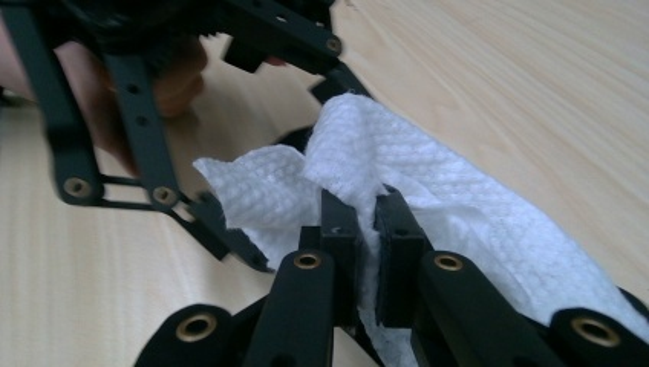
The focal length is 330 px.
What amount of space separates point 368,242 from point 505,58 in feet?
0.672

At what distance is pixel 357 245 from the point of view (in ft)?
0.253

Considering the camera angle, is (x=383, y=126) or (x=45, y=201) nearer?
(x=383, y=126)

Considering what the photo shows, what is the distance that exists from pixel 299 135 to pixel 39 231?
14.4 centimetres

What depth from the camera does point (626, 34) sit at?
9.05 inches

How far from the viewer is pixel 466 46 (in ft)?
0.766

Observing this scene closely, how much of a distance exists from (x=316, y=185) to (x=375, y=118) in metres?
0.035

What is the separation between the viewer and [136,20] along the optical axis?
0.325 ft

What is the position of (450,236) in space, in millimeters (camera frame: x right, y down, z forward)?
(39, 16, 101)

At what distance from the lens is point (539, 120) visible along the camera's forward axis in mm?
190

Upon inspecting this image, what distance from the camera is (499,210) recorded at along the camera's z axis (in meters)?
0.115

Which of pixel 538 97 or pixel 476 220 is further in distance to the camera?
pixel 538 97

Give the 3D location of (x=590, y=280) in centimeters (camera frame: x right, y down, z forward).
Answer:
(7.8, 2.8, 9.6)

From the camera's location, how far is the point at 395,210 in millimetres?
85

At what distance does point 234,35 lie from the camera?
12.5 centimetres

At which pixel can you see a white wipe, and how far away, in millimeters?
(427, 199), 111 millimeters

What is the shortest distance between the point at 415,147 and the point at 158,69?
0.089 m

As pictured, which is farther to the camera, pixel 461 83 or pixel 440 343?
pixel 461 83
